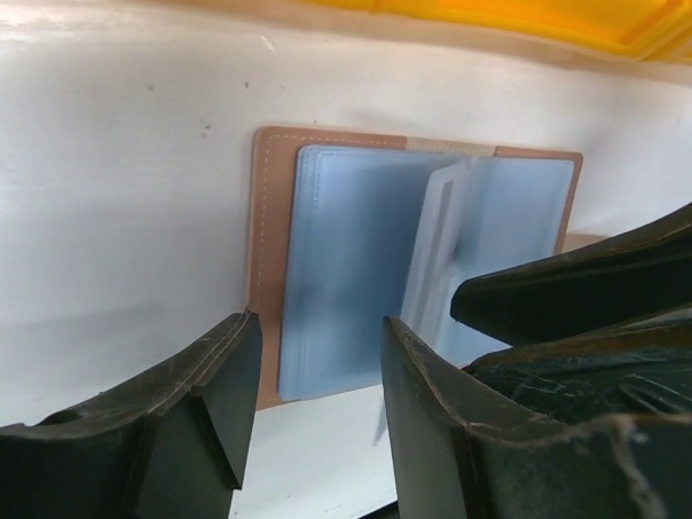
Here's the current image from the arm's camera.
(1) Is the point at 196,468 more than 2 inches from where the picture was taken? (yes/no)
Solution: Yes.
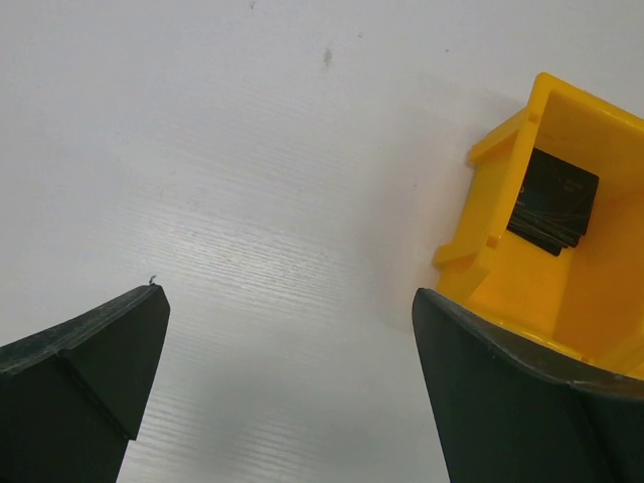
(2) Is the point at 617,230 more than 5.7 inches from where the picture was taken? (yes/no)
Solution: Yes.
